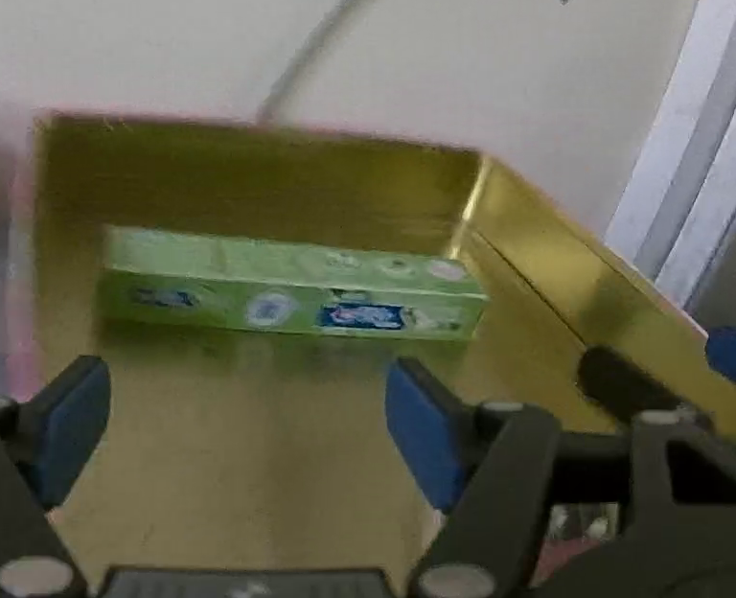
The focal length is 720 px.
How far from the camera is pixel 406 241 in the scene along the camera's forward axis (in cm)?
49.8

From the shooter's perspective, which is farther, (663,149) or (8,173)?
(663,149)

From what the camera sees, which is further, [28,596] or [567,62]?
[567,62]

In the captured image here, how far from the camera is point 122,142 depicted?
1.280ft

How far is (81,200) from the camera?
394 mm

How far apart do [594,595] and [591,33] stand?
537 mm

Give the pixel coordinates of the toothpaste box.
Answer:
[294,299]

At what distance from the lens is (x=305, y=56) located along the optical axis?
435 millimetres

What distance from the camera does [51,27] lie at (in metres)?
0.360

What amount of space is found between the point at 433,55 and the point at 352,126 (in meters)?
0.074

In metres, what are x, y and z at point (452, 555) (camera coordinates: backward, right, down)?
(-0.071, 0.009, 0.026)

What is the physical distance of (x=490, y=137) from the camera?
1.765ft

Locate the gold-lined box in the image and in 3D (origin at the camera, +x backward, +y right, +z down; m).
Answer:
(541, 251), at (-0.450, 0.110, -0.028)

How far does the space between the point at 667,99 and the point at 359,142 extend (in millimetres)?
320

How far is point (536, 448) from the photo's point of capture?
95mm

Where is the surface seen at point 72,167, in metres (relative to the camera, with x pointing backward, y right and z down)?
(-0.383, -0.166, -0.073)

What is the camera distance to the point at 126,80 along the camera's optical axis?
396 mm

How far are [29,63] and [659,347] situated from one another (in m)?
0.377

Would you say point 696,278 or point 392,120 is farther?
point 696,278
